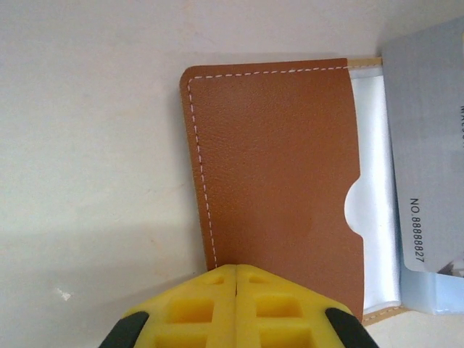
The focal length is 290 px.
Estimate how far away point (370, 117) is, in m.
0.103
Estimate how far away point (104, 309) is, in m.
0.094
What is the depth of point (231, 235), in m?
0.091
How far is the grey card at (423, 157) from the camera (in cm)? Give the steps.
Physical size ≈ 8.3 cm
Edges: (423, 30), (423, 271)
Size in pixels = 271 - 30 = 241 px
Distance = focal length · physical size / size in pixels = 290 · 8.3 / 241 = 10.0 cm
